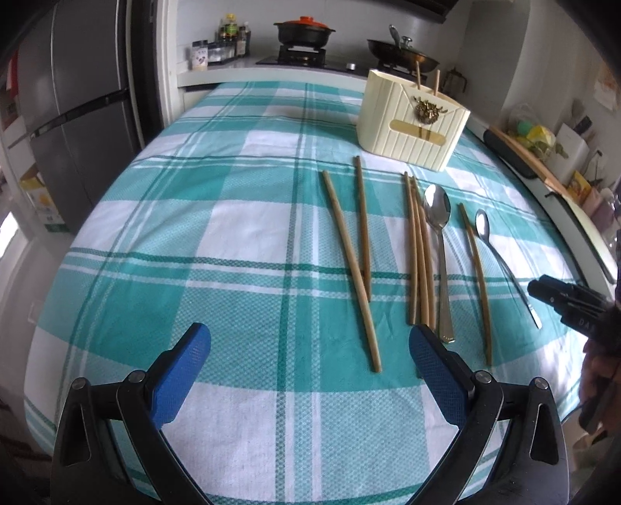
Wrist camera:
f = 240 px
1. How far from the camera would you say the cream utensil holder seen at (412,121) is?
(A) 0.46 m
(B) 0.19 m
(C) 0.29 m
(C)
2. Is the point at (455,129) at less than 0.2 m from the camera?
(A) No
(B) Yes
(A)
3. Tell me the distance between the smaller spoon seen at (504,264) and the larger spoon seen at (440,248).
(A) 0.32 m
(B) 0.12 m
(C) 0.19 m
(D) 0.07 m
(B)
